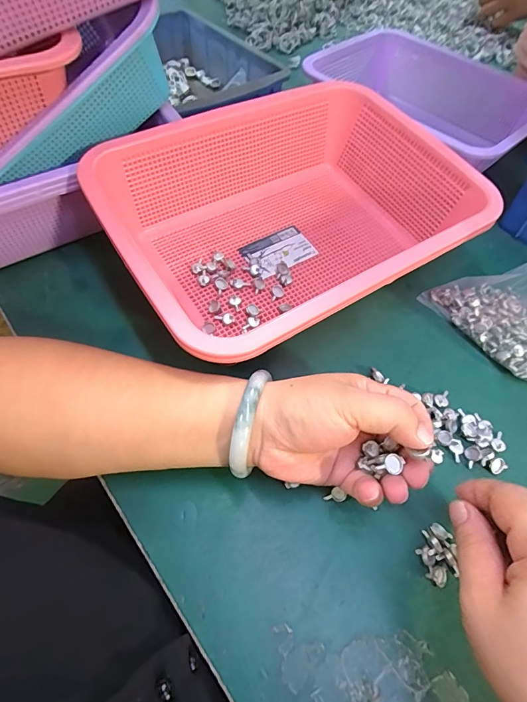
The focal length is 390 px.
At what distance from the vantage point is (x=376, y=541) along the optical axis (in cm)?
25.8

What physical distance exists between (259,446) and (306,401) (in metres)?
0.04

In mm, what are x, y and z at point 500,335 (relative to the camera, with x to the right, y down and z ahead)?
(204, -13, 334)

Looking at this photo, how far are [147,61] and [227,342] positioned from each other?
251 mm

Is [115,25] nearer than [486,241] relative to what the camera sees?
Yes

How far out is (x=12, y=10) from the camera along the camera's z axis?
0.24m

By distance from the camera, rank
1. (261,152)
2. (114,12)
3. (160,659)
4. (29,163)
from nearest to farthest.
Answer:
(160,659), (114,12), (29,163), (261,152)

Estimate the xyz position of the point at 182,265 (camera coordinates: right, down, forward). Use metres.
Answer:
(-0.075, -0.079, 0.360)

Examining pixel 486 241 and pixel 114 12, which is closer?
pixel 114 12

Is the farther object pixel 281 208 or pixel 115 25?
pixel 281 208

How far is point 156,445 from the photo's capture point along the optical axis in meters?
0.23

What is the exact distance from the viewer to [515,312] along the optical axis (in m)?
0.35

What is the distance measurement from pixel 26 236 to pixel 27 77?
129mm

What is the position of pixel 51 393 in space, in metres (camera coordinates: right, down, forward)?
(-0.125, 0.025, 0.230)

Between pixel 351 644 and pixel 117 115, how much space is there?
430mm

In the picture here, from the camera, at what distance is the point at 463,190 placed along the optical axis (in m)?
0.35

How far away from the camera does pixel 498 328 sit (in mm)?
338

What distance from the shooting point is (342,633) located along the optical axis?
0.760 ft

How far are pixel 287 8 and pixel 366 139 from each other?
45.0 centimetres

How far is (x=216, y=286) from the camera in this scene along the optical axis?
34.9 cm

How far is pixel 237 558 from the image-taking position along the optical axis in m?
0.25

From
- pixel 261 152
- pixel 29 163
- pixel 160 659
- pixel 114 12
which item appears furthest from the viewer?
pixel 261 152

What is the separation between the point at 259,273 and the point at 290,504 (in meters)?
0.20
